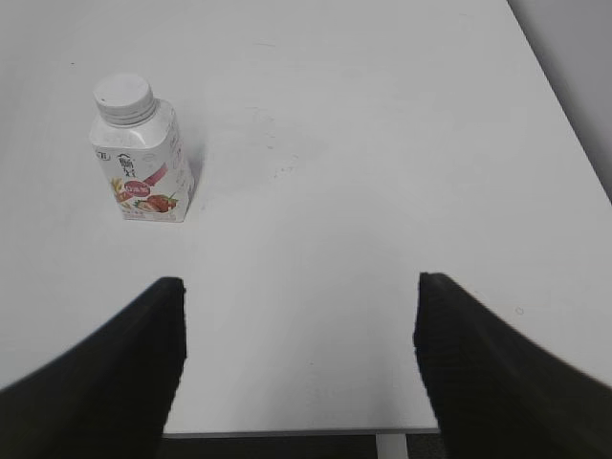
Where along the depth axis is the bottle at pixel [144, 167], counting from the camera, in millimetres?
The bottle at pixel [144, 167] sits about 359 mm away.
Which one is closer up, the surface at [112, 82] or the surface at [485, 235]?
The surface at [112, 82] is in front.
the camera and the surface at [399, 382] more than 100 mm apart? Answer yes or no.
Yes.
How far away does the surface at [263, 184] sit from the point where this was shot, in millimetres?
Maybe 446 mm.
What depth would a depth sensor at the camera report for the surface at [13, 402], in millimetres?
68 mm or so.
What's the z-distance of the surface at [570, 15] from the camera, in millimetres?
I'd say 572 mm.
What is the distance between the camera and the surface at [408, 159], in millimetres?
Roughly 469 mm.
